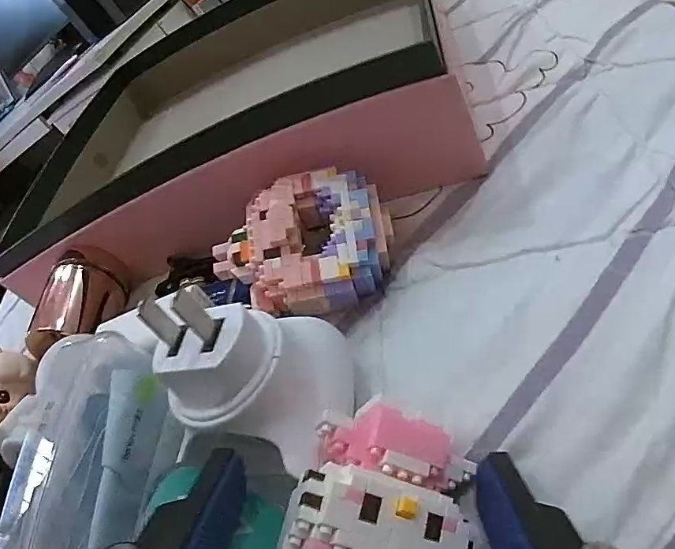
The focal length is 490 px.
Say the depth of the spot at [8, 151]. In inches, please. Close to 49.6 in.
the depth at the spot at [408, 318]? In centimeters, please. Depth: 15.5 cm.
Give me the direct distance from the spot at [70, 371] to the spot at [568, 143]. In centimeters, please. ~19.3 cm
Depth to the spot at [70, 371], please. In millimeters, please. Its depth is about 134 mm.
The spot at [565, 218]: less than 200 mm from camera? yep
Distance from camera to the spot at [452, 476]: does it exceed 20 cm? nope
